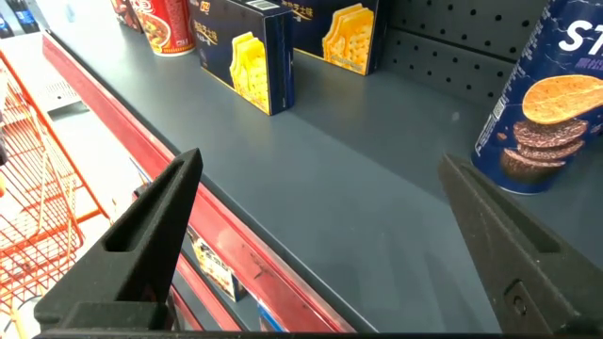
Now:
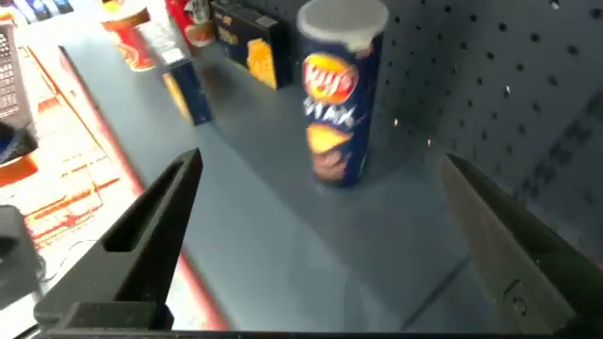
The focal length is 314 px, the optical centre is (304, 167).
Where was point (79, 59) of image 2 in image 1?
[76, 47]
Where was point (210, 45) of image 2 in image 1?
hidden
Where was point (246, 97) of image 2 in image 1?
[325, 83]
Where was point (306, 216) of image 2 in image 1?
hidden
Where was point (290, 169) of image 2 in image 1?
[433, 161]
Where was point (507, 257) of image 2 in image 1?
on the gripper
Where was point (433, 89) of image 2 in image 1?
out of view
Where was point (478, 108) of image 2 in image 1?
out of view
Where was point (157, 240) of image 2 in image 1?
on the gripper
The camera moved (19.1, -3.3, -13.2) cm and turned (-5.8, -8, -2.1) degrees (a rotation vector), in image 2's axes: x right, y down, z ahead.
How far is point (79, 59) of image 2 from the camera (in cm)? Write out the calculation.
Match in image 1: (76, 47)
Lens distortion: small
Corrected for the turn = (76, 47) rotated by (5.8, 8, 2.1) degrees = (134, 14)
Disparity in x = 134 - 79 = 55 px
Pixels from centre = 134 - 304 = -170 px
Depth = (focal length * move right - pixels from centre * move ahead) / disparity = (314 * 19.1 - (-170) * (-13.2)) / 55 = (5997.4 - 2244) / 55 = 3753.4 / 55 = 68.2 cm
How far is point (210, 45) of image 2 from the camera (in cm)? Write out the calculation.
Match in image 1: hidden, so can't triangulate
Estimated depth ~ 64.4 cm
